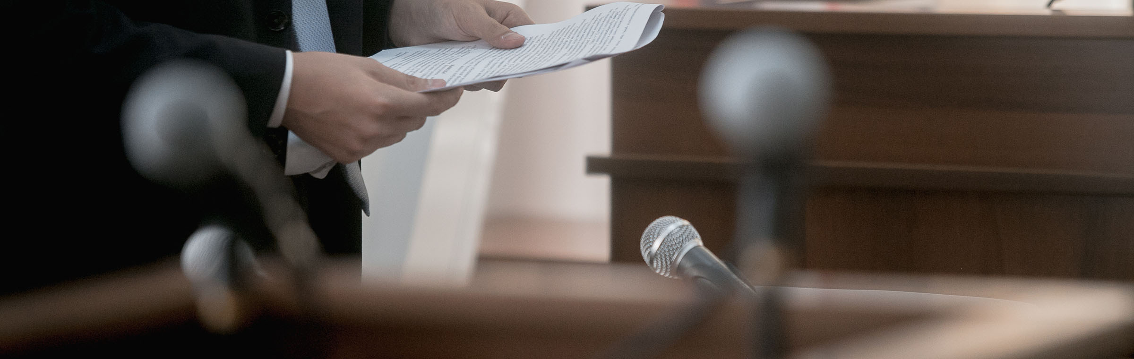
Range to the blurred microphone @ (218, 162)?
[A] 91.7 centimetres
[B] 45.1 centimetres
B
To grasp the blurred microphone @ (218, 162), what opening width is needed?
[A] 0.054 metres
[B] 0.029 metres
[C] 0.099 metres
A
